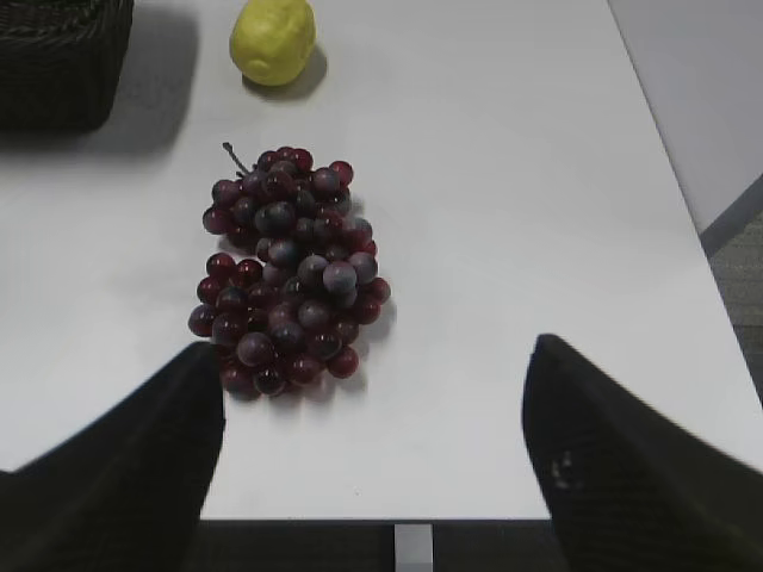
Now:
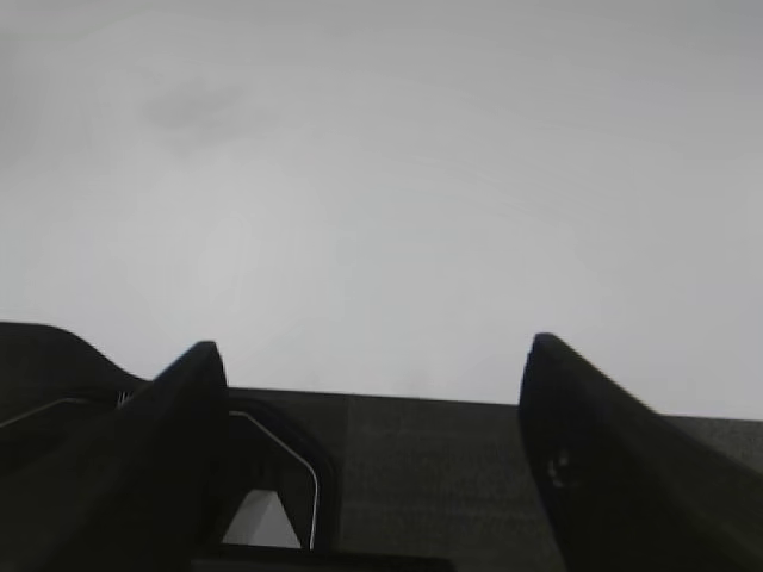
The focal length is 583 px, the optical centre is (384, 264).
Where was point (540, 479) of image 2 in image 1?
on the gripper
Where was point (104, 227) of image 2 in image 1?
[74, 365]
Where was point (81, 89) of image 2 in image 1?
[70, 252]
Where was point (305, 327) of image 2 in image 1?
[256, 450]
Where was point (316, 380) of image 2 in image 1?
[264, 502]
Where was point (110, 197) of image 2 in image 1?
[83, 339]
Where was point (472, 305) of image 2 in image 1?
[410, 426]
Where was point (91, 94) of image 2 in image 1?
[78, 255]
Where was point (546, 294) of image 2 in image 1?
[474, 415]
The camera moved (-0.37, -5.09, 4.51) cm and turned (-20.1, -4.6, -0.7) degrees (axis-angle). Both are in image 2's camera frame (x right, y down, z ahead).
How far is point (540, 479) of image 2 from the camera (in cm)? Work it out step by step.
In image 1: it moves with the camera, so can't triangulate
Depth ≈ 11.1 cm
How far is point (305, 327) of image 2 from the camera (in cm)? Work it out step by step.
In image 1: (256, 450)
Lens distortion: small
Corrected for the turn = (256, 450) rotated by (20.1, 4.6, 0.7) degrees = (309, 237)
Parallax in y = 237 − 327 = -90 px
Pixels from centre = 237 − 264 = -27 px
Depth = (focal length × move down − pixels from centre × move ahead) / parallax = (583 × (-5.09) − (-27) × 4.51) / (-90) = (-2967.47 − (-121.77)) / (-90) = -2845.7 / (-90) = 31.6 cm
